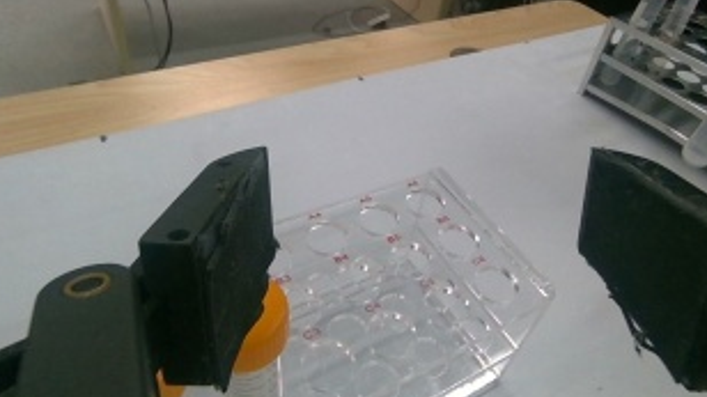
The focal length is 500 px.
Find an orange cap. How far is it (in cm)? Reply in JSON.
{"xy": [262, 345], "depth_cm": 11.0}
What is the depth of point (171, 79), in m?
0.423
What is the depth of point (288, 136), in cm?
35.2
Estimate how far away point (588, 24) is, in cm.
61.7
